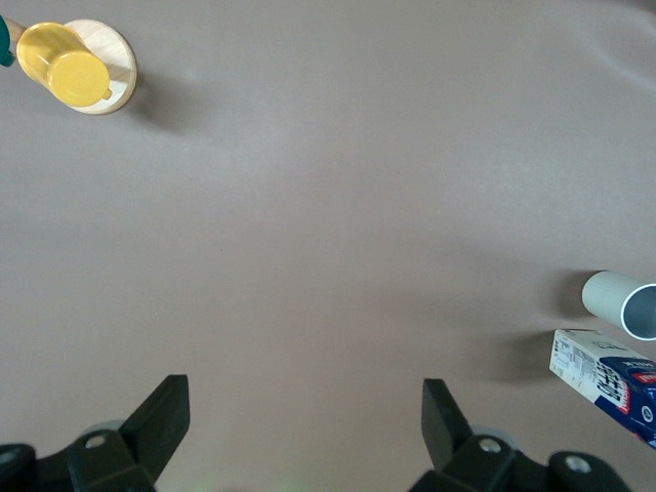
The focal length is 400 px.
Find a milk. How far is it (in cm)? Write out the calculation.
Position in the image: (605, 381)
Opposite edges: (594, 404), (634, 351)
Span in pixels = √((634 - 594)² + (404 - 351)²) = 66 px
Actual span ≈ 9.3 cm
Distance from the camera = focal length · actual span / span in pixels = 400 · 9.3 / 66 = 56.4 cm
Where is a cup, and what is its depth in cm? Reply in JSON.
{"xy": [621, 302], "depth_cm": 54.6}
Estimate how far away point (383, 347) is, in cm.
65.7
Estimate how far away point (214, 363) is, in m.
0.666
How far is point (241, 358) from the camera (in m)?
0.664
